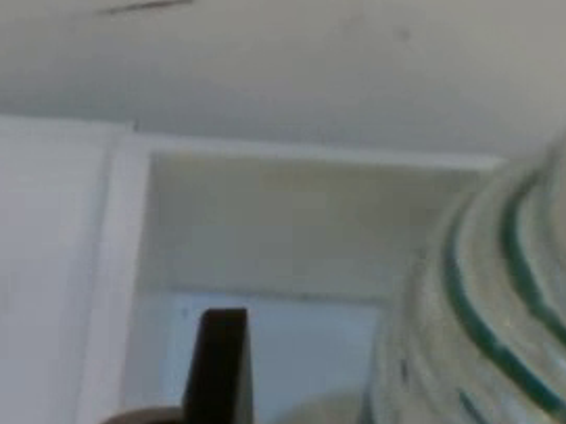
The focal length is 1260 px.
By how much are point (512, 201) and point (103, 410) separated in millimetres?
100

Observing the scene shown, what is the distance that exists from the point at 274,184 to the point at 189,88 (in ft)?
0.30

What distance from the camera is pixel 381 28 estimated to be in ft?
1.16

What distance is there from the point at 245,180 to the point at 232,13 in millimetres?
108

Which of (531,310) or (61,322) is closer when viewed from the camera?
(531,310)

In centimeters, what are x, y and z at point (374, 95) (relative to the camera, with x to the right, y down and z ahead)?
(2.5, -3.2, 34.6)

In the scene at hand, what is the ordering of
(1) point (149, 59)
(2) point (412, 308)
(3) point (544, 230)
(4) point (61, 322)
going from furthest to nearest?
(1) point (149, 59)
(4) point (61, 322)
(2) point (412, 308)
(3) point (544, 230)

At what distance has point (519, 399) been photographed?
0.16 m

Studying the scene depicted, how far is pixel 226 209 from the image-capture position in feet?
0.90

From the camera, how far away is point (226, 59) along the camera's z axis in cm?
35.0

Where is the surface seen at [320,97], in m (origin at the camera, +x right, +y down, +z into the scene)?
(0.010, -0.032, 0.345)

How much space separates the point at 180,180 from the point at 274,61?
9.8 centimetres

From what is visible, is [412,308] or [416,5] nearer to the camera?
[412,308]

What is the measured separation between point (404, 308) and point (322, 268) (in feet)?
0.39

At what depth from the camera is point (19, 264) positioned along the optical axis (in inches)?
9.48

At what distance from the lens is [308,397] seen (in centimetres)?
30.7

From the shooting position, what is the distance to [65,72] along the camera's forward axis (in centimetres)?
34.8

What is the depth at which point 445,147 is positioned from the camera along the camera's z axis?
0.34 m

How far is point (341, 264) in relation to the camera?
0.978 ft

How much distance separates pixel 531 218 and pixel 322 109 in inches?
7.76

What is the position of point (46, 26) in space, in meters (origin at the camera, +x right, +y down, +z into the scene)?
(-0.067, -0.053, 0.354)

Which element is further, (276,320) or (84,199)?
(276,320)

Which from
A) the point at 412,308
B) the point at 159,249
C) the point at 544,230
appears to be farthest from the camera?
the point at 159,249
